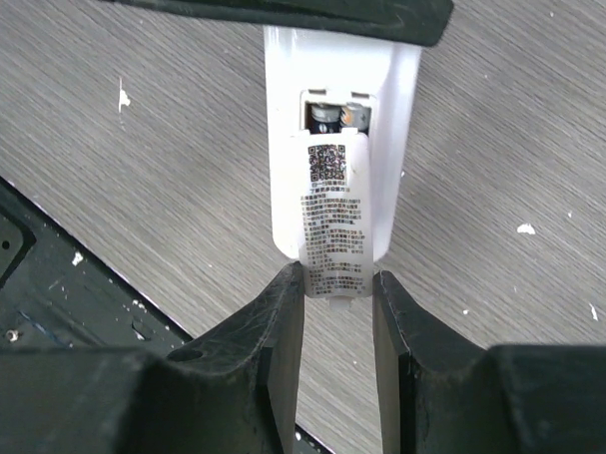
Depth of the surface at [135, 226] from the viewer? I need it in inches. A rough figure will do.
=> 12 inches
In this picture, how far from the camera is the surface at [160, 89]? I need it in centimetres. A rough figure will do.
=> 30 centimetres
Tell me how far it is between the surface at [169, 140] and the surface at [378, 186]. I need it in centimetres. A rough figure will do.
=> 21 centimetres
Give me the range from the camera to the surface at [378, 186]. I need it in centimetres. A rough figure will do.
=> 14 centimetres
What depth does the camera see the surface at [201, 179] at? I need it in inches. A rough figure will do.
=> 12 inches
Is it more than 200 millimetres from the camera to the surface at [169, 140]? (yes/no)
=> yes
